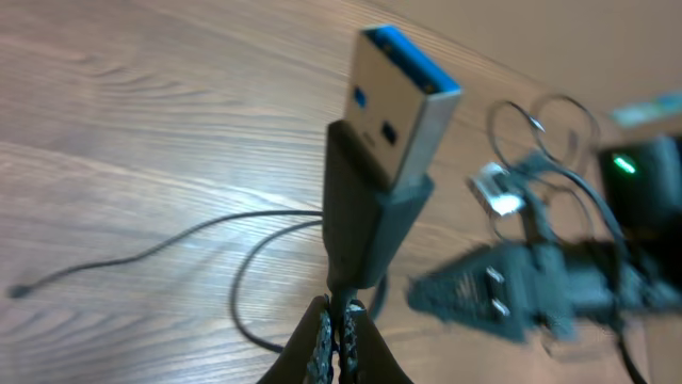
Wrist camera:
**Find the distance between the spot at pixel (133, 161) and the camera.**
40 centimetres

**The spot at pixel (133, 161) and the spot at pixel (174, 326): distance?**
20 centimetres

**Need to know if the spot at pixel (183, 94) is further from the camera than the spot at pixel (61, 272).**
yep

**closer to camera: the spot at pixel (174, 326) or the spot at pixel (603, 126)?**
the spot at pixel (174, 326)

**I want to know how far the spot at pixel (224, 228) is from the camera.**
43 centimetres

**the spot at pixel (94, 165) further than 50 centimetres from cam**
nope

